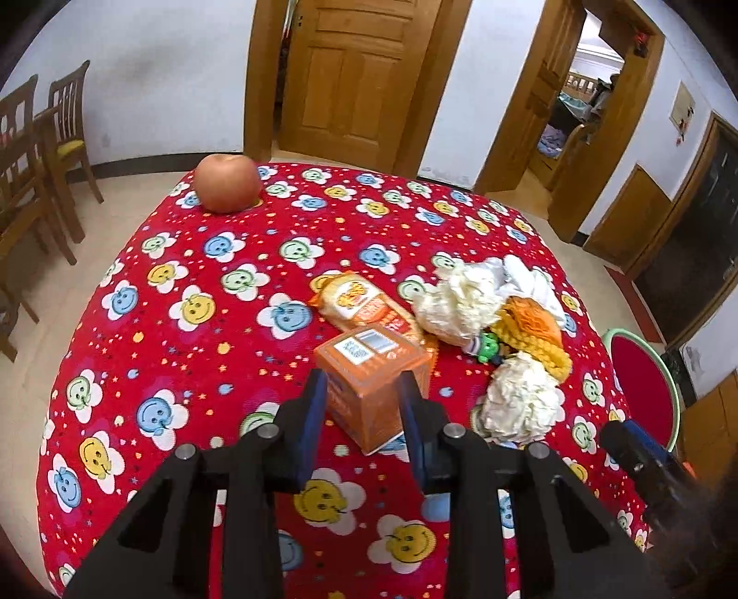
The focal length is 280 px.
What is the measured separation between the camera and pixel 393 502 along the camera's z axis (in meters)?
0.132

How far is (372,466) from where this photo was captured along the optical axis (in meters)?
0.146

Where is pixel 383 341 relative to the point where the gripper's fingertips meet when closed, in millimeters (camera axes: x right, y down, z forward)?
(10, -16, 10)

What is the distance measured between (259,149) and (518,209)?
1830mm

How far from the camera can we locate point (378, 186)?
35.7 cm

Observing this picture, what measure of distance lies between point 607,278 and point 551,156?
1.766 meters

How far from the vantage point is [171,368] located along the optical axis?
0.154 m

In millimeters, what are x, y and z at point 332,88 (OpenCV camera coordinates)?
(-190, -1267, 1292)

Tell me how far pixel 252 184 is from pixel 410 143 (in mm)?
1344

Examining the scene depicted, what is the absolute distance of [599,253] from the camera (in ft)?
5.773

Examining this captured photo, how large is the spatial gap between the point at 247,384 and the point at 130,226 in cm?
143.1

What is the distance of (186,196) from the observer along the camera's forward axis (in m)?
0.279

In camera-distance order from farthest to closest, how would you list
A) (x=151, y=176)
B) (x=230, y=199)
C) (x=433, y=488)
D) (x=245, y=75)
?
(x=151, y=176) → (x=245, y=75) → (x=230, y=199) → (x=433, y=488)

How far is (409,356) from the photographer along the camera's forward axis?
13.0 centimetres

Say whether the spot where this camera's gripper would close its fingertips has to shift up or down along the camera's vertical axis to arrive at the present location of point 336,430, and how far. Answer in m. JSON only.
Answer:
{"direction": "down", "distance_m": 0.040}

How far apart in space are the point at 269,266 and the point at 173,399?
0.134 metres

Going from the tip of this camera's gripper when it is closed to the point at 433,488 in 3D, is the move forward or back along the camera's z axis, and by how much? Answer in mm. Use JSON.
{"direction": "back", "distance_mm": 66}

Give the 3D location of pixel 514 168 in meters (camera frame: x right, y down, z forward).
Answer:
(1.185, -1.091, 1.846)

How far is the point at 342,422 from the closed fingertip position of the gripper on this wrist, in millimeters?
33

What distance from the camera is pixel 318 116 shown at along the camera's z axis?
144.7cm

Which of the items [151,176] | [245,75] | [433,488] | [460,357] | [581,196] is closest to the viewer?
[433,488]

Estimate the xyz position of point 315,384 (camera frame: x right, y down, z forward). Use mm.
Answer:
(-19, 30, 103)

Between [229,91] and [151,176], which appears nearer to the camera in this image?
[229,91]

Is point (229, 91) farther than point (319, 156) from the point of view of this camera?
No

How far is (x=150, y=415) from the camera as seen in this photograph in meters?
0.130

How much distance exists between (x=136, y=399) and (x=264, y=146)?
1.681 metres

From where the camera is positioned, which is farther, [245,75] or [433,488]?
[245,75]
